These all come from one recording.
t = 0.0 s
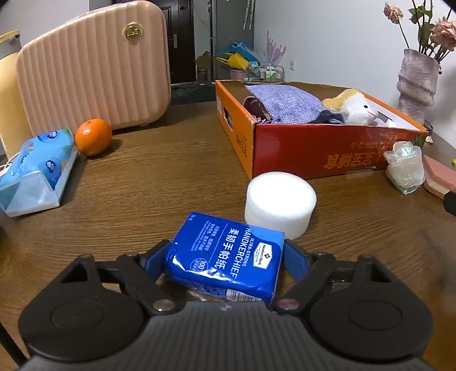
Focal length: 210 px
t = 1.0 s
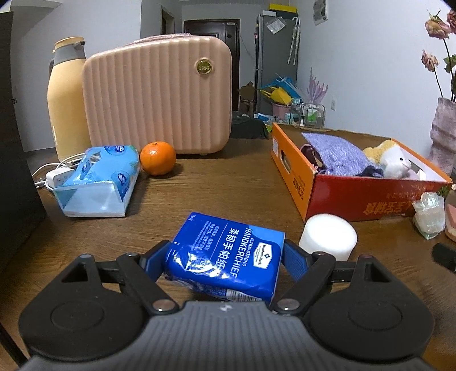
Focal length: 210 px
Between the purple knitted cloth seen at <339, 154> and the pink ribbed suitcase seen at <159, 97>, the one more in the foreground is the purple knitted cloth.
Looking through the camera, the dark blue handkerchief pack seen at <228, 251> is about thirteen centimetres away.
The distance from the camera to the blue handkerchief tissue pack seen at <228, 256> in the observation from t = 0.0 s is twelve centimetres.
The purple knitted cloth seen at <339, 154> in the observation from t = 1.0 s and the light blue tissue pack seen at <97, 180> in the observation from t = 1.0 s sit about thirty-one centimetres from each other.
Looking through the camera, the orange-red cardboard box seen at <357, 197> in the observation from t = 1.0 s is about twenty-three centimetres away.
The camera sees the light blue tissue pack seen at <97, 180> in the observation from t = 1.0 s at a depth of twenty-three centimetres.
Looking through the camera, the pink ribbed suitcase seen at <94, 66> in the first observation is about twenty-five centimetres away.
